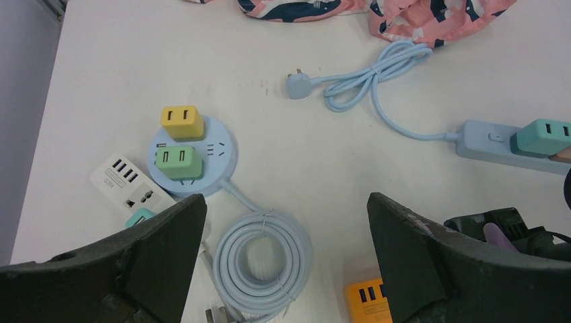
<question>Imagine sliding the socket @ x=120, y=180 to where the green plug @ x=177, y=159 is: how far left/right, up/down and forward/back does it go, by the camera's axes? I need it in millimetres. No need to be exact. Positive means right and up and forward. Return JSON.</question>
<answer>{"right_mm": 85, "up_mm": 24, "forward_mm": -39}</answer>
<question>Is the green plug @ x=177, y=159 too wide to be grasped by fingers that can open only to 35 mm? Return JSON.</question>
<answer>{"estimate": true}</answer>
